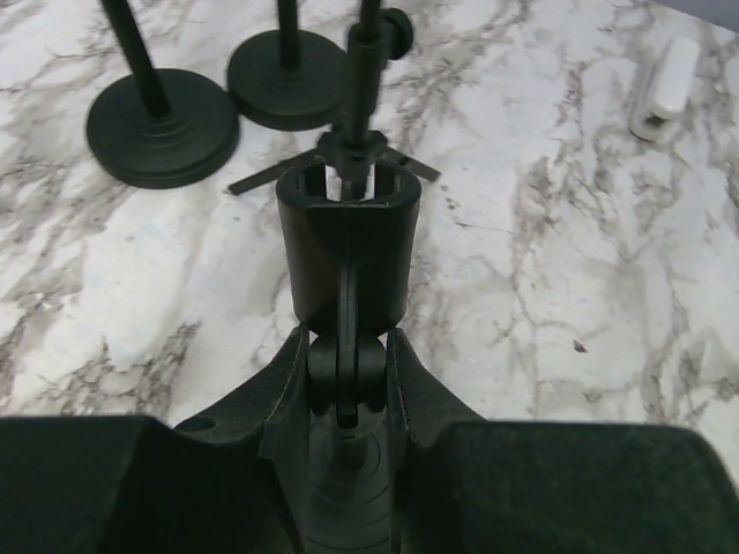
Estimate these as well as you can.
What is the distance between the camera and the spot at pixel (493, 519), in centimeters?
~3.0 centimeters
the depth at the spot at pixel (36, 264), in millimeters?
~297 millimeters
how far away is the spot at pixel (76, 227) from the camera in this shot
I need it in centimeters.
~31.2 centimeters
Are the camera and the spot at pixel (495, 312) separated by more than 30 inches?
no
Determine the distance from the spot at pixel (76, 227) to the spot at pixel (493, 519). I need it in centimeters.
~35.8 centimeters
